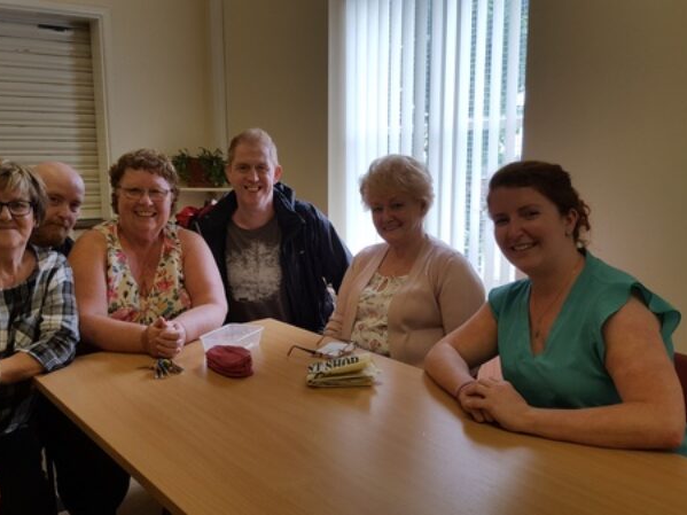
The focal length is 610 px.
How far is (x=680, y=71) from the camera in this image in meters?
2.05

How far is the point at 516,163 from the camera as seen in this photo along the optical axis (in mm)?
1475

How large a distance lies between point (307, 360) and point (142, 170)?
827mm

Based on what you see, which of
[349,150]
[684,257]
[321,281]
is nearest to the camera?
[684,257]

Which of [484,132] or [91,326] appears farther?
[484,132]

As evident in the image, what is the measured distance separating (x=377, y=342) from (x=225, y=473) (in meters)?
0.93

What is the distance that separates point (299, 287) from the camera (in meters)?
2.42

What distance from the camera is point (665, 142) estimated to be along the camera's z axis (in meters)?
2.11

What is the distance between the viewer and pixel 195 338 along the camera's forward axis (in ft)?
6.06

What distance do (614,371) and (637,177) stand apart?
121cm

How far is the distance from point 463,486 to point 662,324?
56 cm

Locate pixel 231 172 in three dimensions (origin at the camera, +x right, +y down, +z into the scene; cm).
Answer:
(-45, -34, 241)

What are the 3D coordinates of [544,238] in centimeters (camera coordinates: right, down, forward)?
(45, -4, 139)

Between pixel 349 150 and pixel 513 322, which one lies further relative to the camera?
pixel 349 150

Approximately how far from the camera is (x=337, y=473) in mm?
1071

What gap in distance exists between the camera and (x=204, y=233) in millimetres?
2411

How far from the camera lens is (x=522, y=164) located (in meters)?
1.44

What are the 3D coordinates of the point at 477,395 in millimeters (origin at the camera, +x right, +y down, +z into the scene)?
(285, 294, 1308)

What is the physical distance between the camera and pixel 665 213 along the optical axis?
2135 millimetres

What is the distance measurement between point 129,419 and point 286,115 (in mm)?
2881

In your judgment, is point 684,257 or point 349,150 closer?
point 684,257

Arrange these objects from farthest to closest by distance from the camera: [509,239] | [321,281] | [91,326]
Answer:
1. [321,281]
2. [91,326]
3. [509,239]

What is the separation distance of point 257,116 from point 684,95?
2707mm
